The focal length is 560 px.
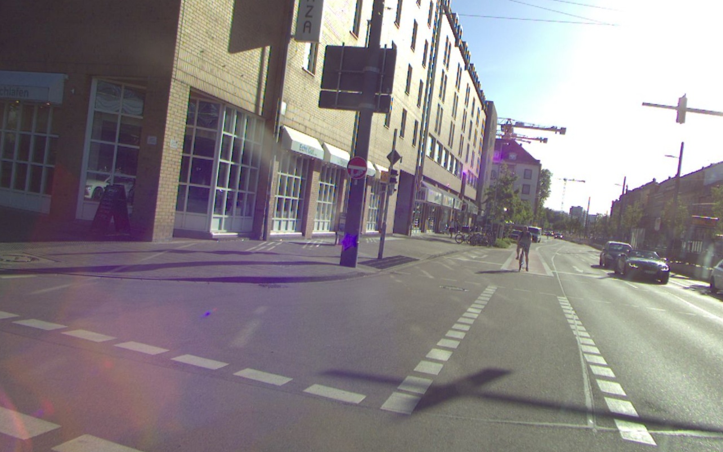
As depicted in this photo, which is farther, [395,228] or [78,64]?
[395,228]

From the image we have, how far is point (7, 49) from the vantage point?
16089mm

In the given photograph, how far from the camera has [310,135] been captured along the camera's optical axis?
21620mm

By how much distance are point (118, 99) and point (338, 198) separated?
12360mm

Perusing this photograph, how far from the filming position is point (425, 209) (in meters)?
50.7

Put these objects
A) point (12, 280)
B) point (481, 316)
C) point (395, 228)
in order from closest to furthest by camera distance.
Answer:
point (12, 280), point (481, 316), point (395, 228)

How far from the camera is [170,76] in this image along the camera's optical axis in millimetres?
13608

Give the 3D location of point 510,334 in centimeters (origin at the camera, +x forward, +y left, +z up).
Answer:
(847, -231, -160)

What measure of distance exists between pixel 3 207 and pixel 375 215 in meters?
20.0

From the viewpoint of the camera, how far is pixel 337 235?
22.0 meters

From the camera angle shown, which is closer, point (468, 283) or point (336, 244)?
point (468, 283)

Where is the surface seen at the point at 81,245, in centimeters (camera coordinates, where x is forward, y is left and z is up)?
(1196, 584, -38)

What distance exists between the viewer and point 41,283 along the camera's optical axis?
8.18 m

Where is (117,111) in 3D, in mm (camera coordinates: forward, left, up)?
(15267, 6544, 2968)

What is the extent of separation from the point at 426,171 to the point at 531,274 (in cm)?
2386

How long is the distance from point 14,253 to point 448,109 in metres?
43.9

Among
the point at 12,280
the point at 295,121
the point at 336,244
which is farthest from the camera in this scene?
the point at 336,244

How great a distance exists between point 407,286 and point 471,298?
5.17 feet

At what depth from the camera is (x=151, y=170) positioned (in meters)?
13.7

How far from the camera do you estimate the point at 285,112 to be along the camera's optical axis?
63.1 feet

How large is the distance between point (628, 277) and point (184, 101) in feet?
69.8

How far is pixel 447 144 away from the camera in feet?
172

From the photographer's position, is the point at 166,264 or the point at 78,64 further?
the point at 78,64
